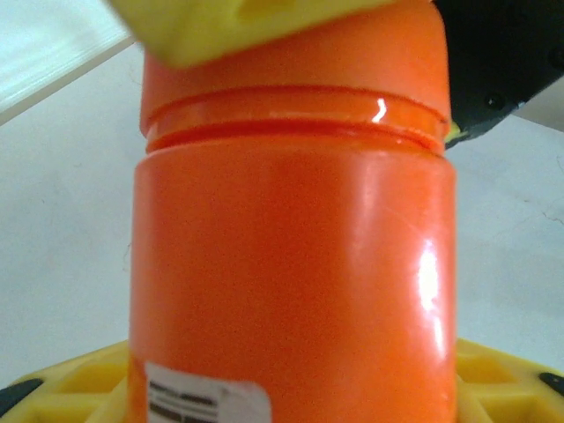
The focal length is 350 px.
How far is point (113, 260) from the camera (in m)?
0.313
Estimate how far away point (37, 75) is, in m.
0.437
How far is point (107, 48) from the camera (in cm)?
51.8
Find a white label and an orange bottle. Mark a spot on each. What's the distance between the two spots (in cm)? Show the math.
White label: pixel (208, 401), depth ≈ 5.2 cm
Orange bottle: pixel (290, 282), depth ≈ 5.0 cm
Difference across the image ≈ 2.2 cm
Depth difference = 5.2 - 5.0 = 0.2 cm
Straight-line distance = √(difference across the image² + depth difference²) = √(2.2² + 0.2²) = 2.2 cm
